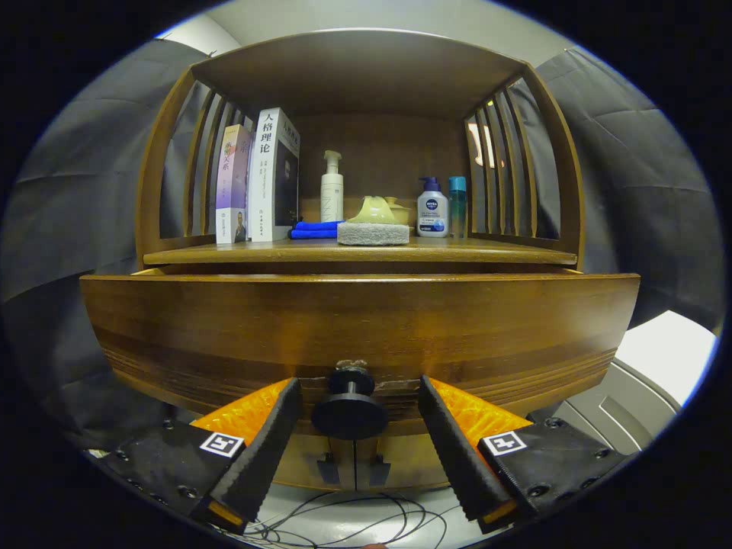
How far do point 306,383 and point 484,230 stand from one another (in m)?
0.499

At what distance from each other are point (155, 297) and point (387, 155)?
56.7 centimetres

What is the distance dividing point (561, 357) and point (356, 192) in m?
0.534

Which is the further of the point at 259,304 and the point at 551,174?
the point at 551,174

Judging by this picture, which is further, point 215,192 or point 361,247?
point 215,192

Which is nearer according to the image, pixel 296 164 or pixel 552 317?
pixel 552 317

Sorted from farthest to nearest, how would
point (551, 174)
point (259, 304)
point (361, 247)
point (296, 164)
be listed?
point (296, 164) → point (551, 174) → point (361, 247) → point (259, 304)

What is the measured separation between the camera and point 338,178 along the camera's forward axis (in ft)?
1.479

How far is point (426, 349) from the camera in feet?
0.462

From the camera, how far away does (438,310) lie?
0.136 meters

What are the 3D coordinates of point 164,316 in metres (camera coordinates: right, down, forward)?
(-0.148, 0.033, 0.137)

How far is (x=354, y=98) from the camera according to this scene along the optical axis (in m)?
0.430

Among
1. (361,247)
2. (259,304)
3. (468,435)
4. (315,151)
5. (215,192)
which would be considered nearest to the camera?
(468,435)

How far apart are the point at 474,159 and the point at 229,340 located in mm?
613

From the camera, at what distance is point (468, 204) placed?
554 mm

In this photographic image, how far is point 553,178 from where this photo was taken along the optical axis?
0.265 metres

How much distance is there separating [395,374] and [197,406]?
0.174 m

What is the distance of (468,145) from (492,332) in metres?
0.571

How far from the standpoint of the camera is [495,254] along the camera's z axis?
0.222m

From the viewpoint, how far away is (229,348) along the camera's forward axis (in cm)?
14.0

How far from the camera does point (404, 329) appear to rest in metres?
0.138

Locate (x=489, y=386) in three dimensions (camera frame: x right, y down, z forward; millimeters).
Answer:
(91, 93, 149)

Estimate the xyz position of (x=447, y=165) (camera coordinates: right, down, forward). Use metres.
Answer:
(0.199, -0.308, 0.538)
